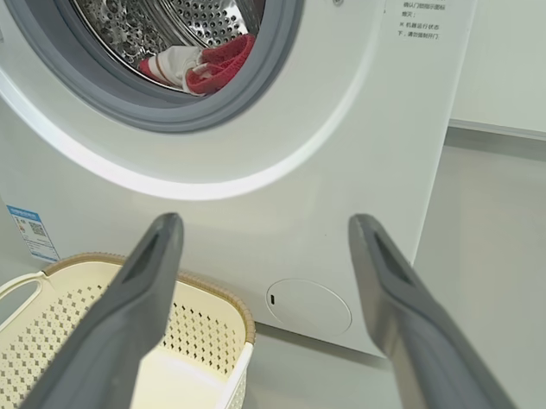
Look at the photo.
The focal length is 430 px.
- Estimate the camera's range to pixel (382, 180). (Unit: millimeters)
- That's 374 mm.
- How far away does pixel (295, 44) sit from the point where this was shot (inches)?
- I'd say 14 in.
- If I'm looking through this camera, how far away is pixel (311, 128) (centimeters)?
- The camera is 38 cm from pixel (311, 128).
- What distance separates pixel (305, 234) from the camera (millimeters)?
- Depth: 432 mm.
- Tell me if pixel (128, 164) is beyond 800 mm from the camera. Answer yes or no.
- No.
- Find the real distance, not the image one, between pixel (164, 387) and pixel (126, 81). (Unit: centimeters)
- Roughly 36 cm in a straight line.
